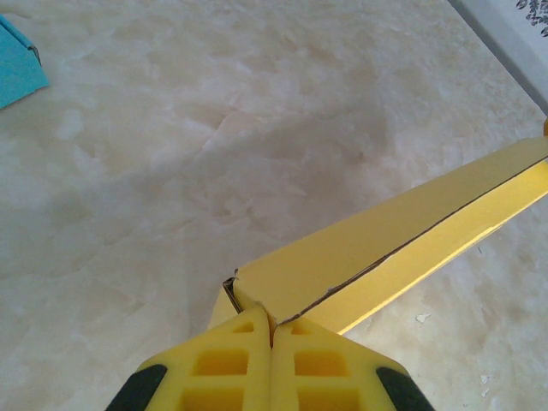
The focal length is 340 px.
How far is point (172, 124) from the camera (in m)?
0.264
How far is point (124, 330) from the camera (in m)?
0.198
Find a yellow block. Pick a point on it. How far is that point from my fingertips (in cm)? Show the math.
Where the fingertips would meet: pixel (271, 331), depth ≈ 9.4 cm
Yellow block: pixel (336, 276), depth ≈ 9.9 cm
Ahead = object depth − fingertip depth = 9.9 − 9.4 = 0.5 cm
Right of the fingertips ≈ 1.9 cm
Down from the fingertips ≈ -1.4 cm
Straight-line distance = √(ahead² + right² + down²) = √(0.5² + 1.9² + (-1.4)²) = 2.4 cm
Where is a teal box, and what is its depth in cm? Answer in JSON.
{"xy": [21, 74], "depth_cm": 21.6}
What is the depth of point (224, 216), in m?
0.250
